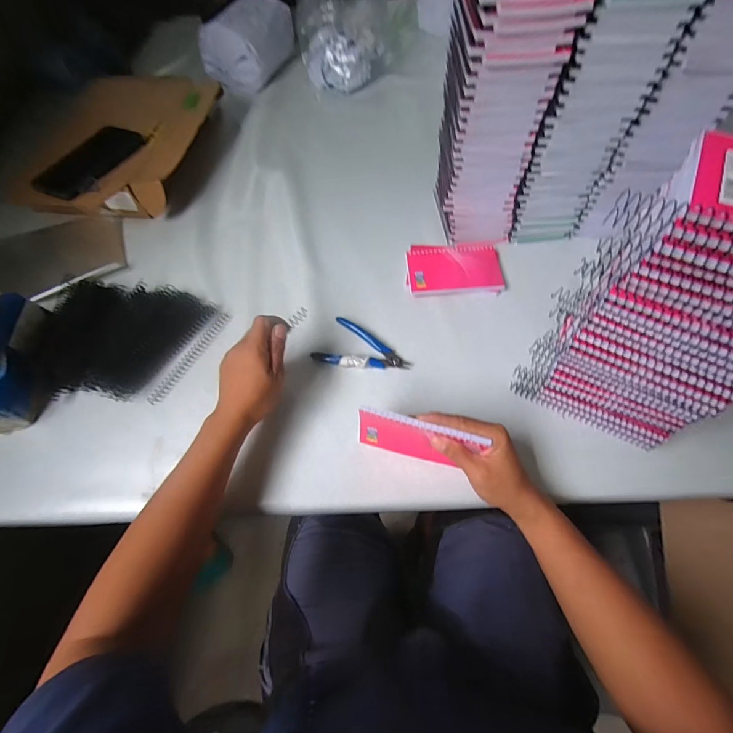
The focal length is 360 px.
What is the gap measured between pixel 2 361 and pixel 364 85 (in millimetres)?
793

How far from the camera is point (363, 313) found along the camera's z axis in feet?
1.695

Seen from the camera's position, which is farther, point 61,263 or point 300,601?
point 61,263

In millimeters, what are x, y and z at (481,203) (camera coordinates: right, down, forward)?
(158, -224, 498)

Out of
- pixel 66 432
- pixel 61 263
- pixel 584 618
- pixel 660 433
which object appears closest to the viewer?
pixel 584 618

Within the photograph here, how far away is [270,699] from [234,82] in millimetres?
1043

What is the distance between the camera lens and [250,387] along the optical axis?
374 millimetres

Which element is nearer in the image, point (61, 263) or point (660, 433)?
point (660, 433)

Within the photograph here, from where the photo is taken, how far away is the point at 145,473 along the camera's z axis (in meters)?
0.424

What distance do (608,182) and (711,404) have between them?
0.319 meters

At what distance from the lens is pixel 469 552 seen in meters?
0.489

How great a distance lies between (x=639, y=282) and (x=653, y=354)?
0.085 m

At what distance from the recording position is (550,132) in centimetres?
41.9

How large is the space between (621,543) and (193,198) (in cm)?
109.3

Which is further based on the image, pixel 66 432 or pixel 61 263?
pixel 61 263

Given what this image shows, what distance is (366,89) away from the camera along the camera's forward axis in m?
0.758

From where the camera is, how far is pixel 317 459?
41.8 cm

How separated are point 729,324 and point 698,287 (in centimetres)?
4.2

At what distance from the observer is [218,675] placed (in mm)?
993

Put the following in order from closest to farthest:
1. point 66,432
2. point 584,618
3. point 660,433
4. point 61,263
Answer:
point 584,618 → point 660,433 → point 66,432 → point 61,263

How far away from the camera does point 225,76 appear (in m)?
0.752

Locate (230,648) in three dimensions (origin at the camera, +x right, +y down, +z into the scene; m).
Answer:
(-0.388, 0.805, 1.034)

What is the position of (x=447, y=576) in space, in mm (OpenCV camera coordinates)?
(107, 277, 478)
